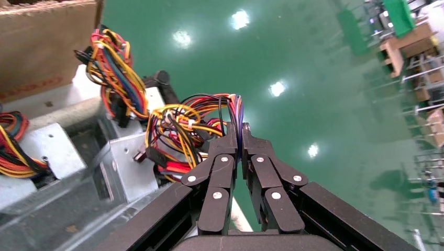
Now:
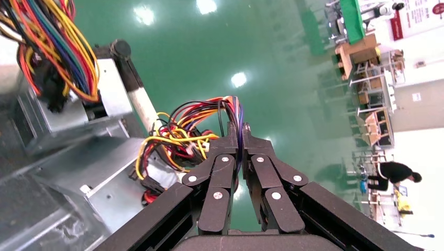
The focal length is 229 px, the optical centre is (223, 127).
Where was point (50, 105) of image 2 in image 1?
[119, 123]
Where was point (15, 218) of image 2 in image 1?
[98, 206]
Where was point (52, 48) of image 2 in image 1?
[121, 87]
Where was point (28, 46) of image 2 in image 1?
[107, 87]
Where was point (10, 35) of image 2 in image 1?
[98, 81]
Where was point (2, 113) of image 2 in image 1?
[87, 132]
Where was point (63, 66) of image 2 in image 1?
[127, 97]
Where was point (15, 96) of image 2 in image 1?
[96, 119]
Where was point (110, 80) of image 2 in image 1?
[155, 102]
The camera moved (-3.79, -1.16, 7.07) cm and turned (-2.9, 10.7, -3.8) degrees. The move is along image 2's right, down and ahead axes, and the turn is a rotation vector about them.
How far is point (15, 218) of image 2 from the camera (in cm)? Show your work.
Same point in image 1: (98, 206)
Lens distortion: small
Corrected for the turn = (98, 206) rotated by (2.9, -10.7, 3.8) degrees = (33, 192)
Parallax in y = 192 - 218 = -26 px
Pixels from centre = 192 - 127 = 65 px
Depth = (focal length × move down - pixels from centre × move ahead) / parallax = (229 × (-1.16) - 65 × 7.07) / (-26) = (-265.64 - 459.55) / (-26) = -725.19 / (-26) = 27.9 cm
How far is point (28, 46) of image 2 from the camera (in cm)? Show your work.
Same point in image 1: (107, 87)
Lens distortion: small
Corrected for the turn = (107, 87) rotated by (2.9, -10.7, 3.8) degrees = (49, 59)
Parallax in x = 49 - 28 = 21 px
Pixels from centre = 49 - 223 = -174 px
Depth = (focal length × move right - pixels from centre × move ahead) / parallax = (229 × (-3.79) - (-174) × 7.07) / 21 = (-867.91 - (-1230.18)) / 21 = 362.27 / 21 = 17.3 cm
